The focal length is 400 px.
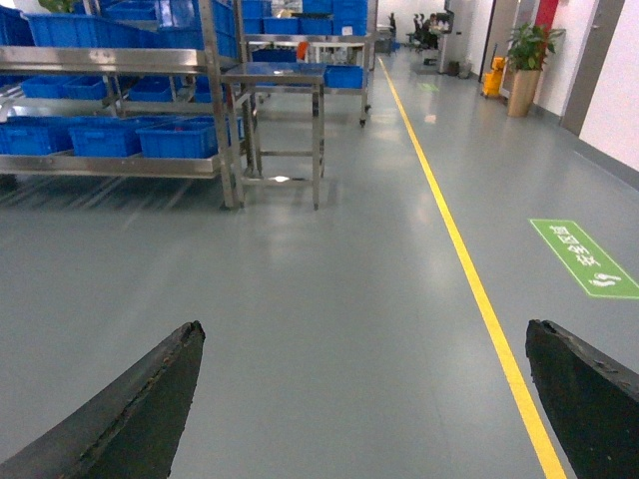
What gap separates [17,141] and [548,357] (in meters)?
2.908

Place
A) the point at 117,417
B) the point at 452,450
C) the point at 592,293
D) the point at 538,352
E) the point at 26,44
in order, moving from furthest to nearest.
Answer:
1. the point at 26,44
2. the point at 592,293
3. the point at 452,450
4. the point at 538,352
5. the point at 117,417

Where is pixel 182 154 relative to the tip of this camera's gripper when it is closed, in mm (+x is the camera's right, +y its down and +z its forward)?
(-809, -553, 2118)

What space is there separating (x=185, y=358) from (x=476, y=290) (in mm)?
1872

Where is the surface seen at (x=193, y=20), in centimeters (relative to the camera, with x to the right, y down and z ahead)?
(-76.7, -132.4, 229.4)

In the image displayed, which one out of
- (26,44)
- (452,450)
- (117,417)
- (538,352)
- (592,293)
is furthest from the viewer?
(26,44)

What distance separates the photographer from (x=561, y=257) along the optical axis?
6.798 ft

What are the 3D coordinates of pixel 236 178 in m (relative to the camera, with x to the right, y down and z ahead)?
(-0.549, -0.435, 2.440)

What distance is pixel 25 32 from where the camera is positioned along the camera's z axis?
2.066m

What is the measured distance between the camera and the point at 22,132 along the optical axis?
2258 millimetres

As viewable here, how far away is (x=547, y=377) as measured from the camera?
0.300ft

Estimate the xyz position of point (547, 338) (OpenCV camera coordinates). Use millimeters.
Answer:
(51, 21, 92)

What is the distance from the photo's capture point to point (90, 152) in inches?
90.14

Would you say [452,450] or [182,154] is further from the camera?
[182,154]

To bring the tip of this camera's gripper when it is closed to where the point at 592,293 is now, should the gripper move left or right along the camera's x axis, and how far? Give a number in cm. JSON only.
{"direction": "right", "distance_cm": 119.8}

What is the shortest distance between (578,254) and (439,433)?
1445 mm

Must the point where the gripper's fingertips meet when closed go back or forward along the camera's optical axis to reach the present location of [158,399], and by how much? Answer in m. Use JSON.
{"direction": "back", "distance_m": 0.023}

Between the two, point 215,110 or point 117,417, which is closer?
point 117,417

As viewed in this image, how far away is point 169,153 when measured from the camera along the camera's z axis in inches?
87.40

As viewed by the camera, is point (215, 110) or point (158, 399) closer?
point (158, 399)

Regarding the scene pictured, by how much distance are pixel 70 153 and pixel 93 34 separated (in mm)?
705

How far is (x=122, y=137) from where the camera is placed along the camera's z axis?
2.236m

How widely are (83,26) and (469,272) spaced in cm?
223.7

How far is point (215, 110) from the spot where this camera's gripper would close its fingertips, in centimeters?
229.8

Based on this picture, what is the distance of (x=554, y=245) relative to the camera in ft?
7.173

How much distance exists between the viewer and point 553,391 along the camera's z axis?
0.089 m
